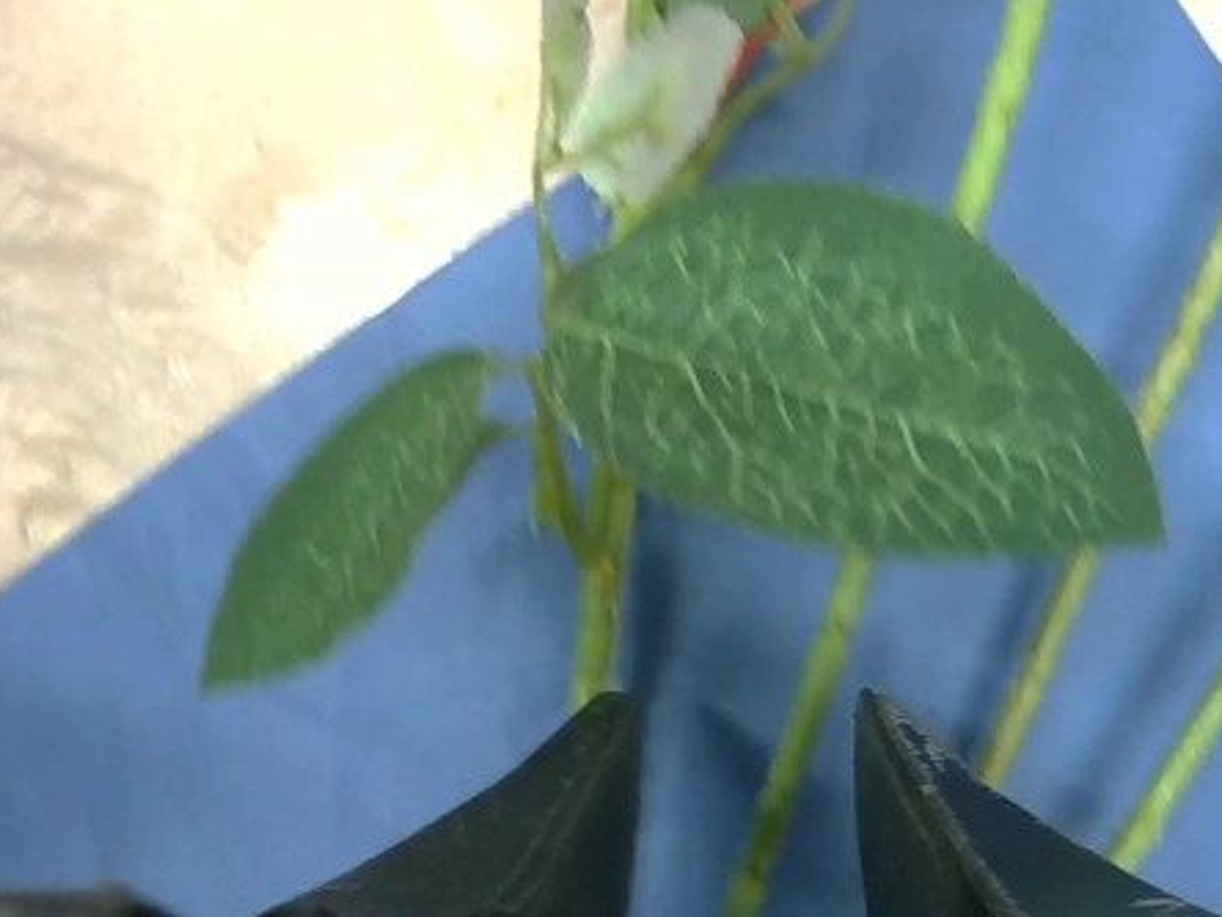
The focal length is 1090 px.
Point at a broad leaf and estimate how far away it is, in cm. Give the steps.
Position in the image: (807, 362)
Edges: (554, 302), (1137, 431)
Span in the image = √((1137 - 554)² + (431 - 302)²) = 597 px
True span ≈ 5.3 cm
Distance = focal length · true span / span in the image = 1090 · 5.3 / 597 = 9.7 cm
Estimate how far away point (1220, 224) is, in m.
0.153
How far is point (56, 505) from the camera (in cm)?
17.6
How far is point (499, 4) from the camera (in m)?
0.168
